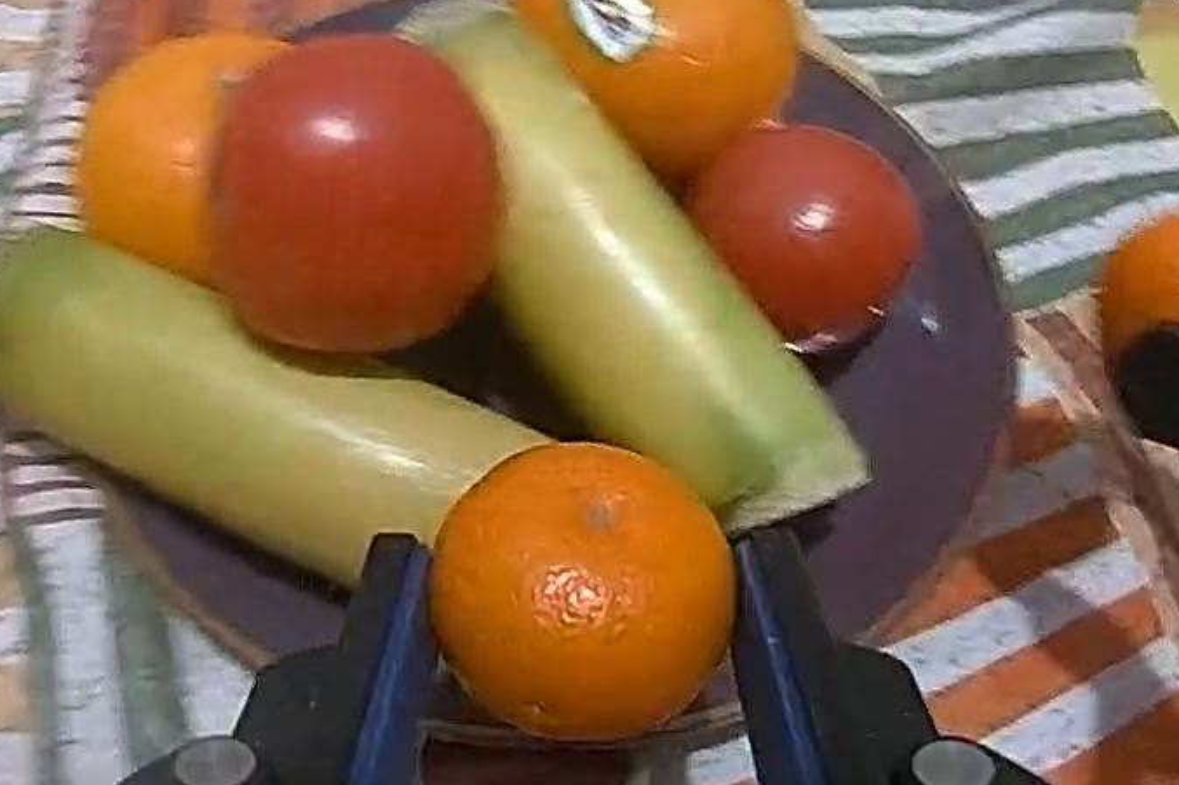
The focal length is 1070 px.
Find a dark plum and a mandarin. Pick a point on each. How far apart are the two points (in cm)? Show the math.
Dark plum: at (511, 778), depth ~ 15.0 cm
Mandarin: at (582, 590), depth ~ 10.3 cm
Offset in the image plane ~ 4.5 cm
Depth offset = 15.0 - 10.3 = 4.7 cm
Straight-line distance = sqrt(offset in the image plane**2 + depth offset**2) = sqrt(4.5**2 + 4.7**2) = 6.5 cm
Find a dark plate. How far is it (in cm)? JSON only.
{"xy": [936, 389], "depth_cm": 20.9}
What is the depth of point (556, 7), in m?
0.212
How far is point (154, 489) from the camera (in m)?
0.165
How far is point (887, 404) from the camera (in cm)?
21.0
